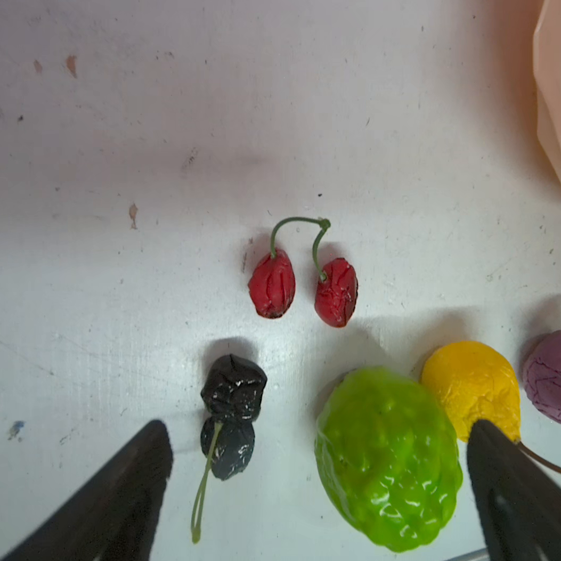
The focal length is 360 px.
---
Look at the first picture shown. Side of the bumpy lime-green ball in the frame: right.
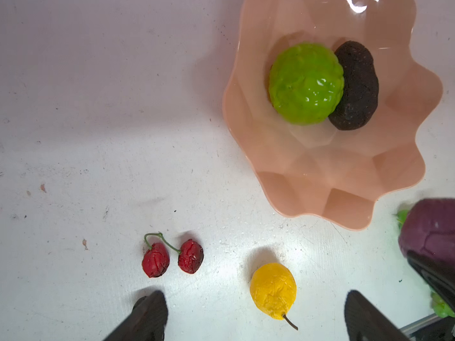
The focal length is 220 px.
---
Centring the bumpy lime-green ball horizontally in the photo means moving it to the left.
